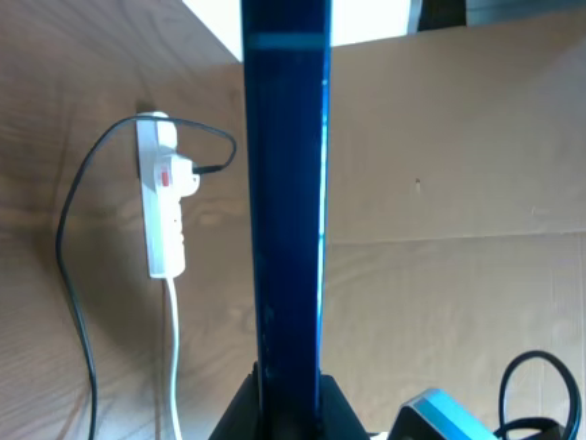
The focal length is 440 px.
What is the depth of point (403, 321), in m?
0.917
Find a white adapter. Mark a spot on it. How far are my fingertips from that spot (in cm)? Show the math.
Where the fingertips would meet: pixel (290, 398), depth ~ 9.5 cm
White adapter: pixel (169, 177), depth ~ 52.1 cm
Forward = object depth - fingertip depth = 52.1 - 9.5 = 42.6 cm
Right of the fingertips ~ -14.7 cm
Down from the fingertips ~ -11.2 cm
Total distance = sqrt(forward**2 + right**2 + down**2) = sqrt(42.6**2 + (-14.7)**2 + (-11.2)**2) = 46.4 cm
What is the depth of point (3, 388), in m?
0.335
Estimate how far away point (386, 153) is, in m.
0.899
